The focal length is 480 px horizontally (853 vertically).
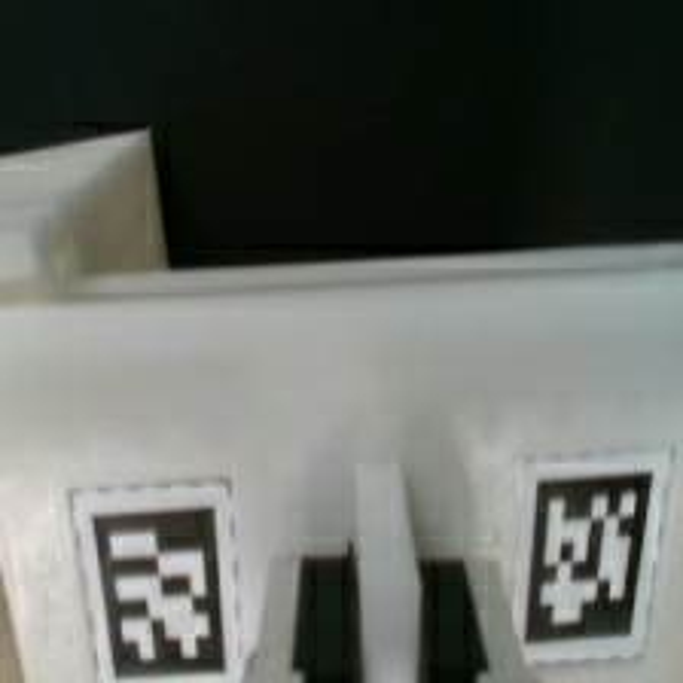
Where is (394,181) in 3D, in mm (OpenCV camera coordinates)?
(13, -23, 128)

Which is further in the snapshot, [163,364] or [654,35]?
[654,35]

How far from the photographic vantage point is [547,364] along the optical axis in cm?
10.1

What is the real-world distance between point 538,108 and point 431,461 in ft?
0.204

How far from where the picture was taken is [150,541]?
0.107 meters

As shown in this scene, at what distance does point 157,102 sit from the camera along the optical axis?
0.119 metres

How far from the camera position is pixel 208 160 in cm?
12.3

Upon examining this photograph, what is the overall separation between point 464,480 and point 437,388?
0.047 feet

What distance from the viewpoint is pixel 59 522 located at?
0.105 meters

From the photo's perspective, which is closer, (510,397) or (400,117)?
(510,397)

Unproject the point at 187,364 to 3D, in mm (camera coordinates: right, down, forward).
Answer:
(-32, 3, 98)

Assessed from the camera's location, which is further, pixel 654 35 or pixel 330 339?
pixel 654 35

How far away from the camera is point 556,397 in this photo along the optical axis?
10.3cm

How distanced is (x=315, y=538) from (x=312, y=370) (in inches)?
0.91

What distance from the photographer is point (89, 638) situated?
111mm

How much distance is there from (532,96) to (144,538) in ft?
0.368

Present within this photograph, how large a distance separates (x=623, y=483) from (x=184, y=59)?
0.383 feet

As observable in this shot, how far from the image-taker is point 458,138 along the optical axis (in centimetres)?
12.7

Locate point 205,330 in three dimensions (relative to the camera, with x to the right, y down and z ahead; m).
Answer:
(-0.028, -0.001, 0.097)

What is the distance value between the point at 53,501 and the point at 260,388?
4.7cm

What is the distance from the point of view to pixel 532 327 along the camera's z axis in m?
0.100
